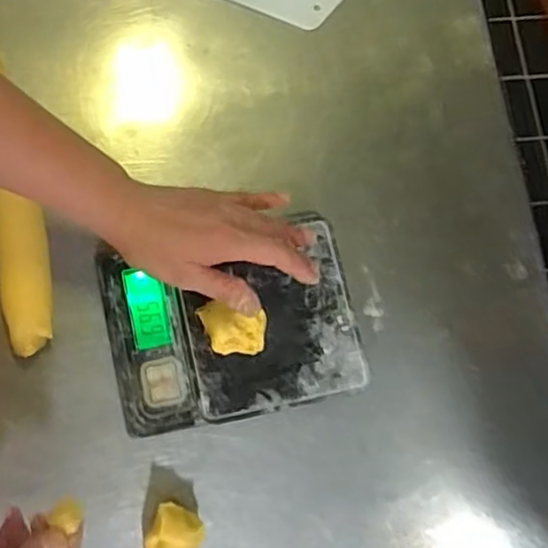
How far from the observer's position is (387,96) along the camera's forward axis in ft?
2.042

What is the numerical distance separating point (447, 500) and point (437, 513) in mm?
14

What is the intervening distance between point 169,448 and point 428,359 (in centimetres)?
24.2

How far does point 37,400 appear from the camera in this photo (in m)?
0.536

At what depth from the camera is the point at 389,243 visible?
0.619 m

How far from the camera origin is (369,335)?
613mm

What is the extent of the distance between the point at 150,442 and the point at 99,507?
0.067 meters

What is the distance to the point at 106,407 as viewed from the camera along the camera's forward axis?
1.802 ft

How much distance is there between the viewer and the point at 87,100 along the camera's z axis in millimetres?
553

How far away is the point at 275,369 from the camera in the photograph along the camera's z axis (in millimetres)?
547

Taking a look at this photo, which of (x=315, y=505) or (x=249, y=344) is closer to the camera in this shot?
(x=249, y=344)

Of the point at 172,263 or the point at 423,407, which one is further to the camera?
the point at 423,407

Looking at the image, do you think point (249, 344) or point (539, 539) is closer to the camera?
point (249, 344)

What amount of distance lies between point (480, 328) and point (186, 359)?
0.898ft

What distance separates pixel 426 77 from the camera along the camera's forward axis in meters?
0.633

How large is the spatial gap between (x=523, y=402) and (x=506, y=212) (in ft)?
0.543

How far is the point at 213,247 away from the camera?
0.450m

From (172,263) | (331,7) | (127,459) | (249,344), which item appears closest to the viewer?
(172,263)

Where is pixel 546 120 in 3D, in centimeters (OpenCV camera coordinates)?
(59.3, -36.5, 154.5)

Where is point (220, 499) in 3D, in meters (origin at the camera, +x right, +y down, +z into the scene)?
(-0.052, 0.180, 0.574)

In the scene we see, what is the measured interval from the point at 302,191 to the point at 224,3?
19.9 centimetres

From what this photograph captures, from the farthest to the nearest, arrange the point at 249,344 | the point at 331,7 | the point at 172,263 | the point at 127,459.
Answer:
the point at 331,7 → the point at 127,459 → the point at 249,344 → the point at 172,263

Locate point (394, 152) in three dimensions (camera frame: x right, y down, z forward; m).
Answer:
(0.108, -0.120, 0.618)
